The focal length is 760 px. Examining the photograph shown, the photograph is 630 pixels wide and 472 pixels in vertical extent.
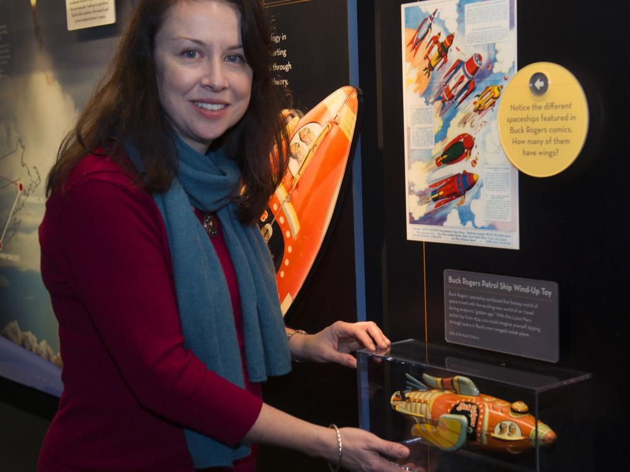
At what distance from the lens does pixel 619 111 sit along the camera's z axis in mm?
1544

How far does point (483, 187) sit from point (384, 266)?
41 centimetres

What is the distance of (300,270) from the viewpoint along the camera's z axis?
7.46ft

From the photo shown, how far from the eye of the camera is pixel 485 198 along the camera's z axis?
5.91 ft

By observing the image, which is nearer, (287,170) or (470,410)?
(470,410)

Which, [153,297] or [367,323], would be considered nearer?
[153,297]

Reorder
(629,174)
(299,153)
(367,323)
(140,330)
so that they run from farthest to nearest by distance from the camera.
(299,153)
(367,323)
(629,174)
(140,330)

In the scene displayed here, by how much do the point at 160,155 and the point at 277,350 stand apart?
0.55 meters

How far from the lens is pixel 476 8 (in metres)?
1.75

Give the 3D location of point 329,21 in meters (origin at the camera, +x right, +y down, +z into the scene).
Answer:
(0.04, -0.59, 2.09)

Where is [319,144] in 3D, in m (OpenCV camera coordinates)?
(0.01, -0.26, 2.18)

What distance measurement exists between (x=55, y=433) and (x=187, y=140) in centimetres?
65

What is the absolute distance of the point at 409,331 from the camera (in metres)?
2.03

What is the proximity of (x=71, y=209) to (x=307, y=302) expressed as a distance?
1112mm

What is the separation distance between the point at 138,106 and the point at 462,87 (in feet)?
2.61

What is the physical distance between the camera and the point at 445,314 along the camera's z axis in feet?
6.31

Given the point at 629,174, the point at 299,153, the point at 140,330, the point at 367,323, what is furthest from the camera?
the point at 299,153

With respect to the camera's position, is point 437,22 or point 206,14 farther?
point 437,22

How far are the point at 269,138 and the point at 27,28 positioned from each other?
1795 mm

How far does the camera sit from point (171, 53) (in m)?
1.44

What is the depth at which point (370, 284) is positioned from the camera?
2166mm

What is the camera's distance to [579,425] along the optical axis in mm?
1606

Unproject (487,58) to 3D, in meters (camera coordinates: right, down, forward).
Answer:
(0.40, -0.41, 1.75)
